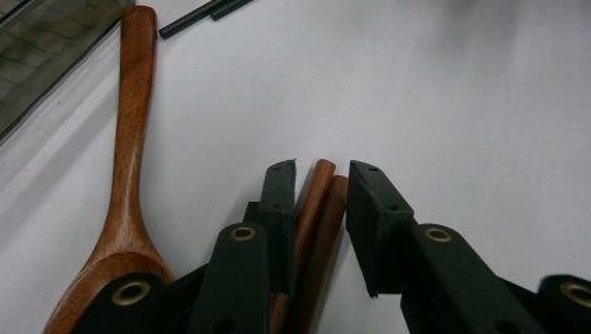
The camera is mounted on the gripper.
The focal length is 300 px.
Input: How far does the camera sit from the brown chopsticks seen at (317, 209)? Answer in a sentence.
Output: The camera is 9.5 cm from the brown chopsticks seen at (317, 209).
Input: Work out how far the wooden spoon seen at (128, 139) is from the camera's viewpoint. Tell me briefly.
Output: Depth: 11.2 cm.
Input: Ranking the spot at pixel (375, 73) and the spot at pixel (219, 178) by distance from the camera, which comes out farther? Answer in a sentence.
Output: The more distant is the spot at pixel (375, 73).
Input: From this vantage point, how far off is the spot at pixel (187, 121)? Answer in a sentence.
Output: The spot at pixel (187, 121) sits about 12.9 cm away.
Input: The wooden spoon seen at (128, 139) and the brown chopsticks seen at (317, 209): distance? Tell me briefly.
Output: 7.5 cm or so.
